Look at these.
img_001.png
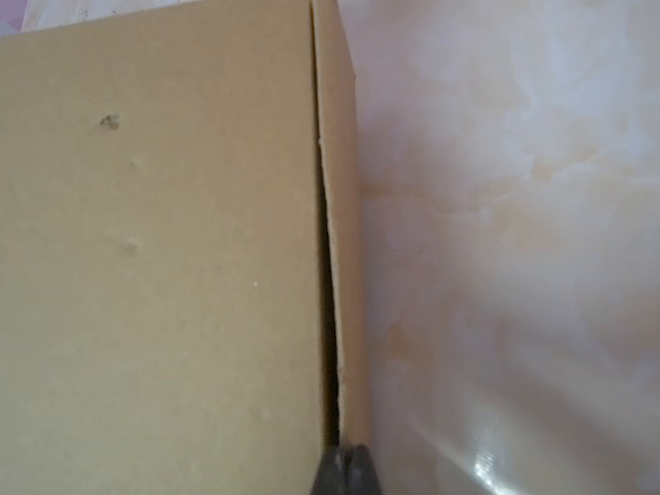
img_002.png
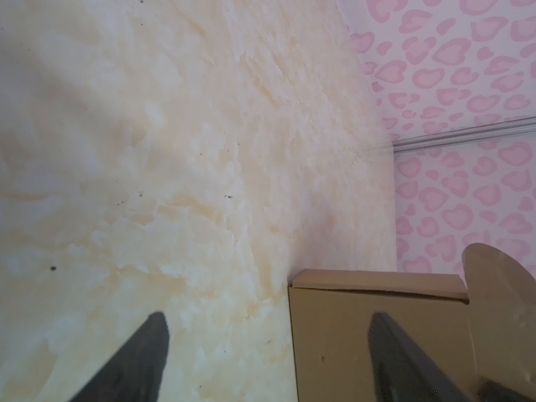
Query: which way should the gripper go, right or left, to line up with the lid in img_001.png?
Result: Left
